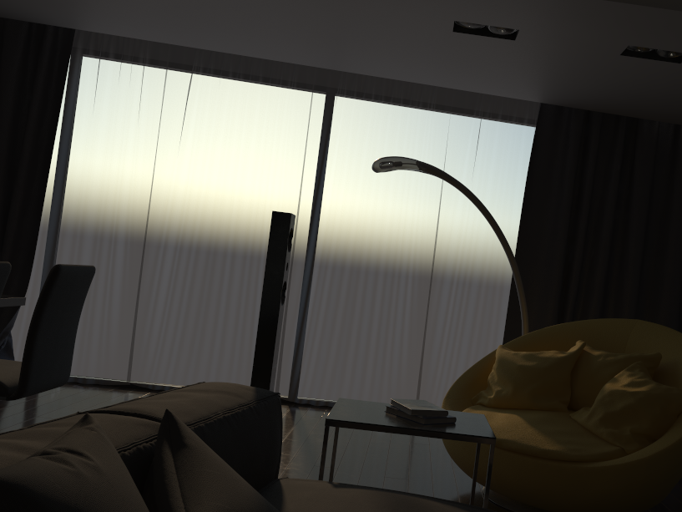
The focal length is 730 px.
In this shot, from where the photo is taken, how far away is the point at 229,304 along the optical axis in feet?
19.0

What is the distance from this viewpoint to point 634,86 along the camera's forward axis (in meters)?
4.57

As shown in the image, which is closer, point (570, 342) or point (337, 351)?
point (570, 342)

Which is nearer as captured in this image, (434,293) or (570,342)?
(570,342)

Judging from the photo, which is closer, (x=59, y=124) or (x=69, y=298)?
(x=69, y=298)

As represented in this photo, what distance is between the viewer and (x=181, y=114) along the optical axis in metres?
5.88

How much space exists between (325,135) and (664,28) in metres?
2.90

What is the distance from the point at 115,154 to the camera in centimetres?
584

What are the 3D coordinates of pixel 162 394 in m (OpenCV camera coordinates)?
(-0.50, 0.39, 2.18)

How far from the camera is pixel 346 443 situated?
15.3 ft

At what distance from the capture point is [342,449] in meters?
4.49

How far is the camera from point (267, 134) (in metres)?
5.82

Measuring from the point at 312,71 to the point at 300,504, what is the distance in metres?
4.37

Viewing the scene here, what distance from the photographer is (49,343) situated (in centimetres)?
331

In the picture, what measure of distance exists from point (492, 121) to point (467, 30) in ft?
5.94

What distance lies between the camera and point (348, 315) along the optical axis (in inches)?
229

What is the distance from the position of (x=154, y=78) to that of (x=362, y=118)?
1.58 meters

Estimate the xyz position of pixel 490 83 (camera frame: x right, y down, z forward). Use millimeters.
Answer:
(1034, -1203, 5037)

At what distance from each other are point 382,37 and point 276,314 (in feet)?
7.55

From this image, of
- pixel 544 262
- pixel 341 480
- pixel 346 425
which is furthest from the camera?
pixel 544 262

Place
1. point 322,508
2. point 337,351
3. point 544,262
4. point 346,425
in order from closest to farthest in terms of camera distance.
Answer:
point 322,508, point 346,425, point 544,262, point 337,351

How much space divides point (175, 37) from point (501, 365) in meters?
3.09

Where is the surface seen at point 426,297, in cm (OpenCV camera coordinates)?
(68, 33, 581)
